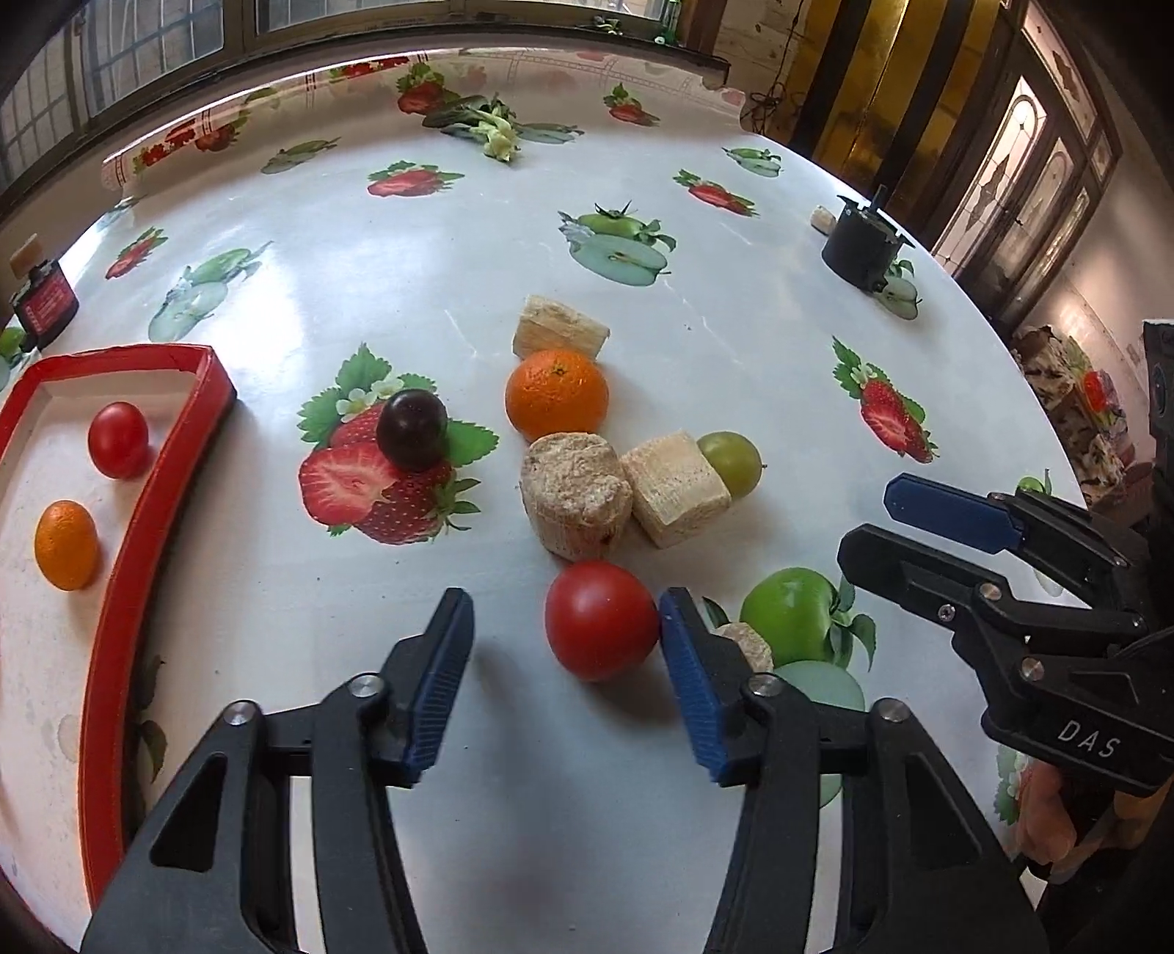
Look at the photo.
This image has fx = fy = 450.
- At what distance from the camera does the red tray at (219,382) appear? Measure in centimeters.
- 13.8 cm
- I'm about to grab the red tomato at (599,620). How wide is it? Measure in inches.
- 1.2 in
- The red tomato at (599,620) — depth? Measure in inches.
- 4.4 in
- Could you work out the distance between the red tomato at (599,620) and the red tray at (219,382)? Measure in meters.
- 0.166 m
